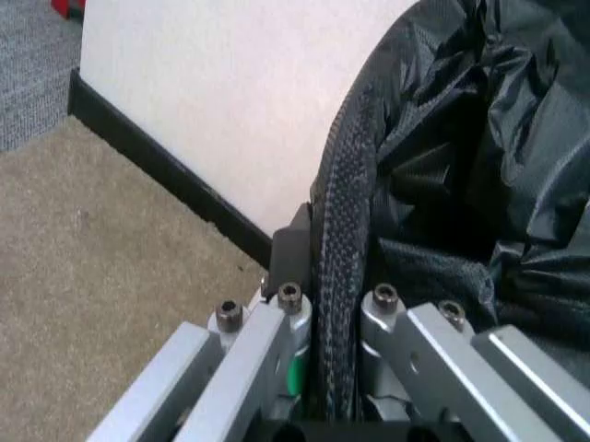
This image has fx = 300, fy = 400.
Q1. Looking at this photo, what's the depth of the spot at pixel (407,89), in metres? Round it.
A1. 0.14m

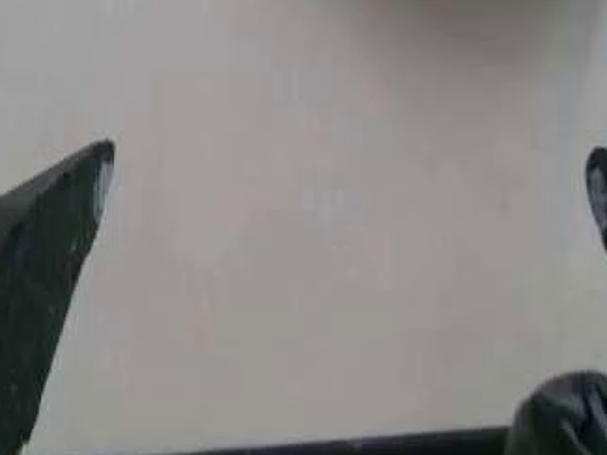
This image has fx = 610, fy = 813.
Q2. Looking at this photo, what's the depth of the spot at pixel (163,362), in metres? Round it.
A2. 0.50m

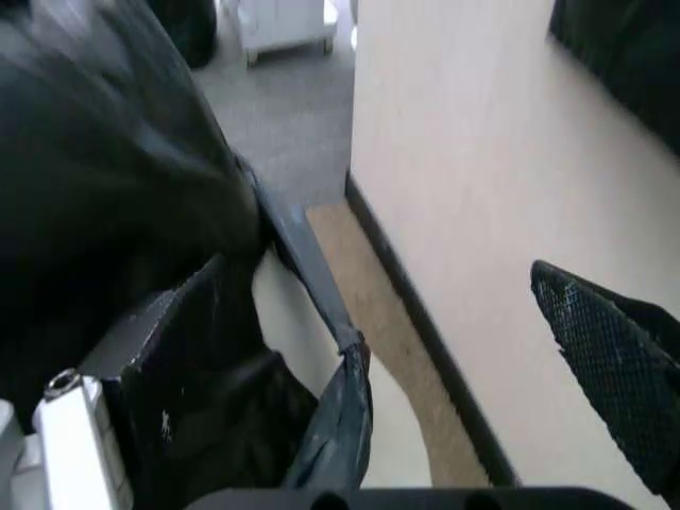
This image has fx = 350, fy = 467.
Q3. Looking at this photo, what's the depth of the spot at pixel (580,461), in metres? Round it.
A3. 0.34m

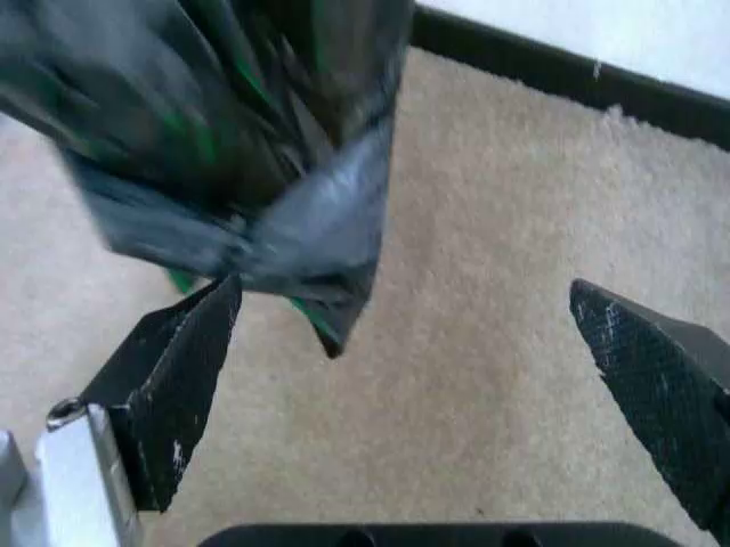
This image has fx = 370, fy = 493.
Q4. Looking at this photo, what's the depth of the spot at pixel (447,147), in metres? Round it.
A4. 0.51m

